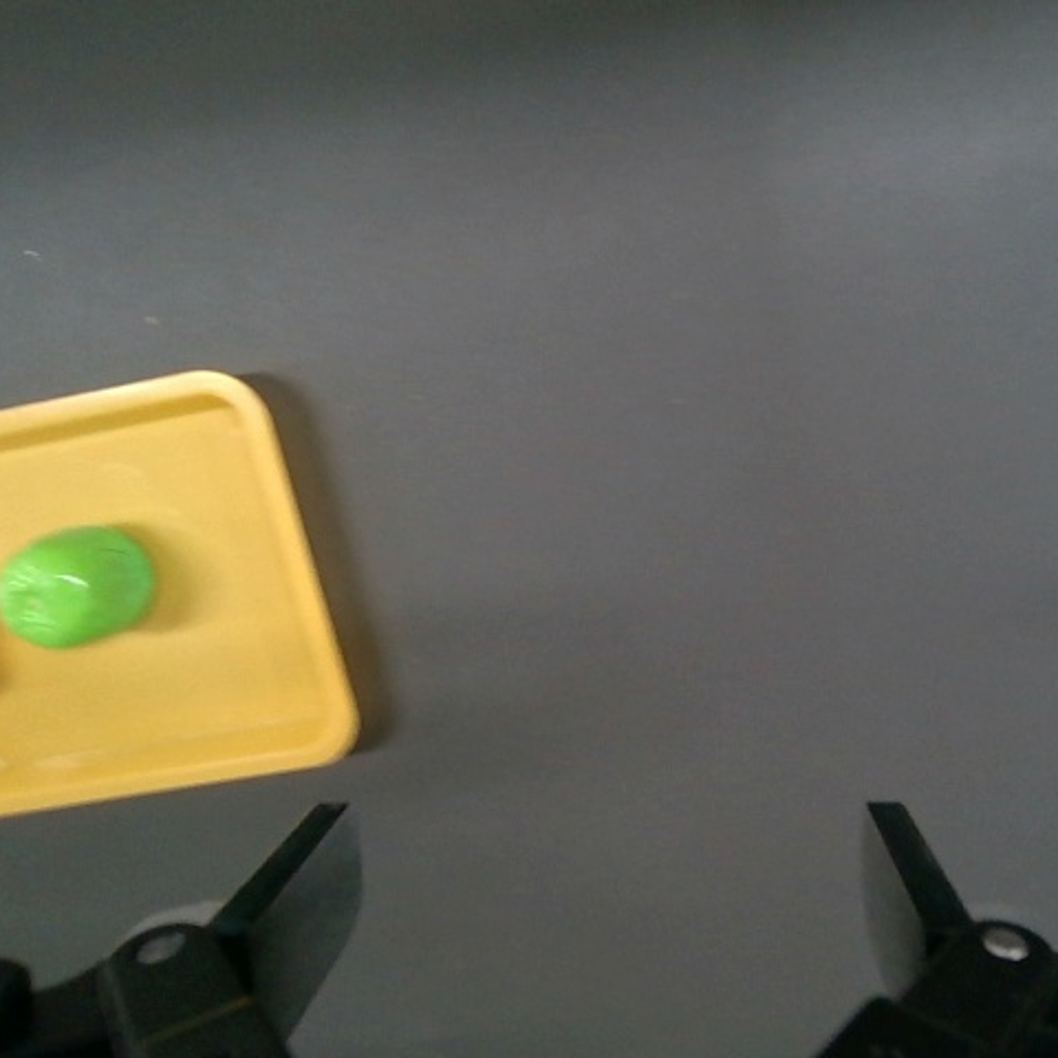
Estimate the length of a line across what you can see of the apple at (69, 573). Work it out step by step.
Physical size ~ 7.1 cm
Edge pixels: (56, 533), (92, 640)
Apparent size = sqrt((92 - 56)**2 + (640 - 533)**2) = 113 px
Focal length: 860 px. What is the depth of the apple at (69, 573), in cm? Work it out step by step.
Depth = focal length * physical size / apparent size = 860 * 7.1 / 113 = 54.0 cm
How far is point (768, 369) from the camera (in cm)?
52.3
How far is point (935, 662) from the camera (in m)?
0.56
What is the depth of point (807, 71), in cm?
48.4
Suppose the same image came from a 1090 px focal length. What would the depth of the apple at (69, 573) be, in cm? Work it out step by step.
Depth = focal length * physical size / apparent size = 1090 * 7.1 / 113 = 68.5 cm
